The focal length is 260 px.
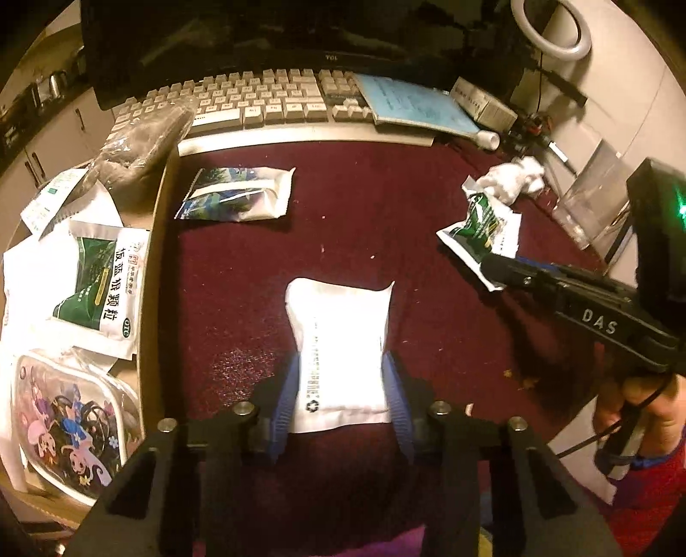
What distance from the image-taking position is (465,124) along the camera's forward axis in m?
0.309

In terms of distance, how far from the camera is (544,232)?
0.250 metres

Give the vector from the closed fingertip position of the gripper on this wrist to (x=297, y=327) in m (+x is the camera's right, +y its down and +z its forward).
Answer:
(-0.025, -0.013, 0.013)

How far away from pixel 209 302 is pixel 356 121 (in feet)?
0.886

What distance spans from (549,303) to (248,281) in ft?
0.585

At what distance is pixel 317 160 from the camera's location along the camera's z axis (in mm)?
236

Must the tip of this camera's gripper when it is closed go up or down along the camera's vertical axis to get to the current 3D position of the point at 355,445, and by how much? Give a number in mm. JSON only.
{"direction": "down", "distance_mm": 48}

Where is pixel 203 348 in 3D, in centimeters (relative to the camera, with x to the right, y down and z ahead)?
(-7.8, 3.5, 13.1)

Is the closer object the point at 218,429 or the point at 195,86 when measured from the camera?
the point at 218,429

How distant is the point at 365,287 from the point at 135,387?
15.9 cm

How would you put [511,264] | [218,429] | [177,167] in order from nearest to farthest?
[218,429], [511,264], [177,167]

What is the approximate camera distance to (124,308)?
0.348ft

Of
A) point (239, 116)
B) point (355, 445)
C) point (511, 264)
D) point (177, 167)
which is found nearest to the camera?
point (355, 445)

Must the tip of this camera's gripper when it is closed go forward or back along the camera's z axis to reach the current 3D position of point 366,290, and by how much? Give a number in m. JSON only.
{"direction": "forward", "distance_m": 0.036}

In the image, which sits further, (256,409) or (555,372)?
(555,372)

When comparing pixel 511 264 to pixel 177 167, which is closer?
pixel 511 264

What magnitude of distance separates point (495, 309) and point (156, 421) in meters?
0.228

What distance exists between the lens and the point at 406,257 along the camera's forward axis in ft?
0.618

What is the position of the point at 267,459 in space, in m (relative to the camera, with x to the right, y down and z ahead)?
(-0.022, 0.050, 0.063)

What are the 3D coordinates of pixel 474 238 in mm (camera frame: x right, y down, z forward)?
(93, -35, 167)

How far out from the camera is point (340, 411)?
12.3 cm

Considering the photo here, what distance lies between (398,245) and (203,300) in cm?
14.1

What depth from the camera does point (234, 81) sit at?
249mm

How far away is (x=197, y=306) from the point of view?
0.143m

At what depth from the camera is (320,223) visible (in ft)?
0.629

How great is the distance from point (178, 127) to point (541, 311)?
33.5cm

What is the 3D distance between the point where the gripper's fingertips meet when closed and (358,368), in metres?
0.012
